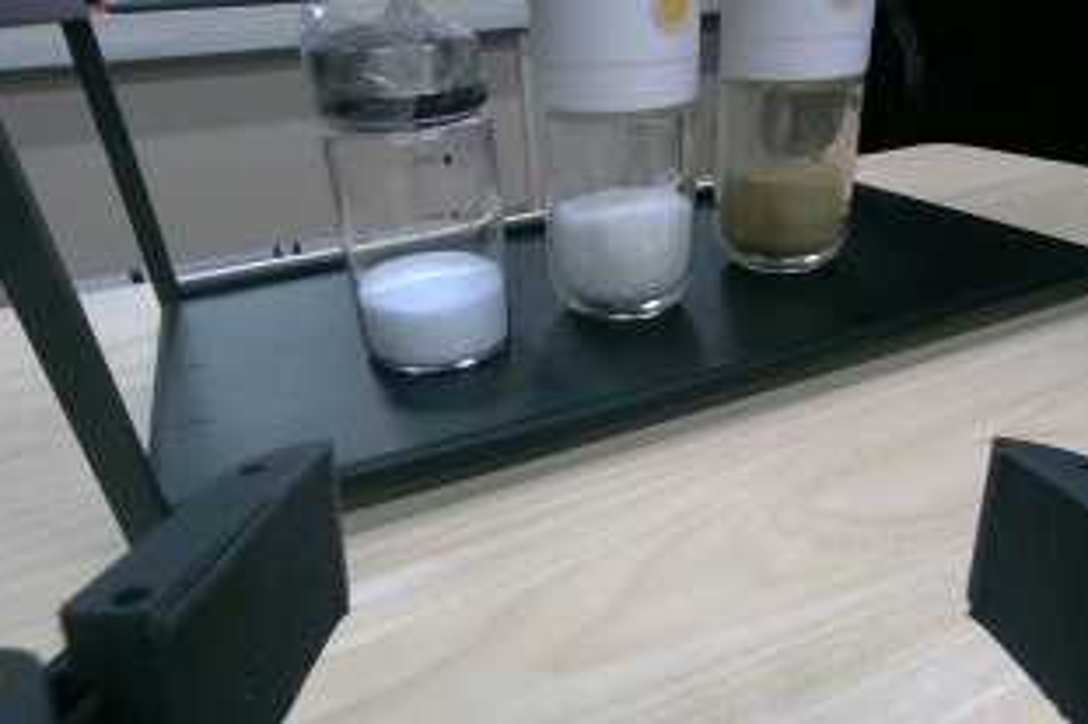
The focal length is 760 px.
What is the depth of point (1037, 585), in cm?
8.5
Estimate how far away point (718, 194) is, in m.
0.34
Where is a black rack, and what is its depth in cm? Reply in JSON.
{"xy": [267, 375], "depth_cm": 27.9}
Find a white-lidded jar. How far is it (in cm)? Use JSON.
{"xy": [613, 43], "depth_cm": 24.3}
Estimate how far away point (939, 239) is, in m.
0.38
